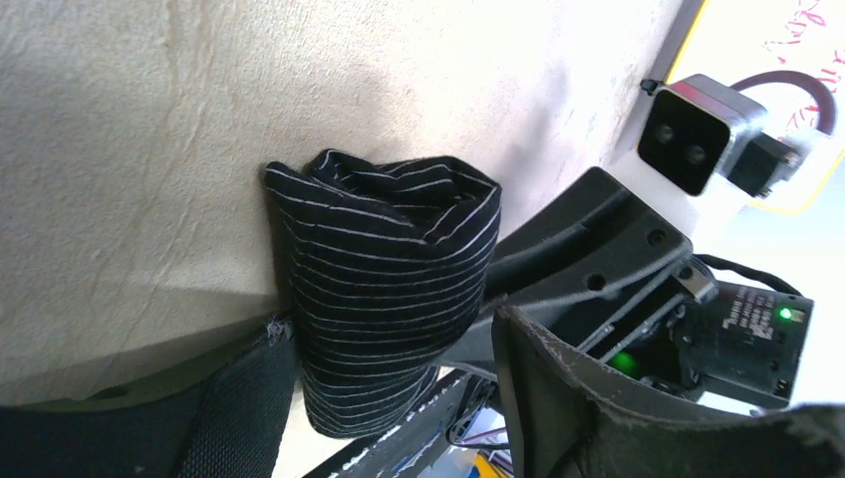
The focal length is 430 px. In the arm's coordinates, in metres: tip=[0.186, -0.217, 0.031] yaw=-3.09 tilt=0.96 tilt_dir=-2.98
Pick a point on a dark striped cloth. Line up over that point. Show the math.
Dark striped cloth: at (392, 224)
Going straight down, the gripper lands at: (406, 315)
Gap right in the image ≈ -0.010 m
Gap up in the image ≈ 0.050 m
Image right, in the arm's axes = (cos(yaw), sin(yaw)) = (cos(-3.09), sin(-3.09)) = (-0.999, -0.052)
Image up, in the arm's axes = (-sin(yaw), cos(yaw)) = (0.052, -0.999)
Move = gap right · image right + gap up · image up = -0.010 · (-0.999, -0.052) + 0.050 · (0.052, -0.999) = (0.013, -0.049) m
New position = tip + move = (0.186, -0.217) + (0.013, -0.049) = (0.199, -0.266) m
Distance to move = √(0.013² + (-0.049)²) = 0.051 m
Lined up already (within 0.02 m)? 0.051 ≥ 0.02, so no
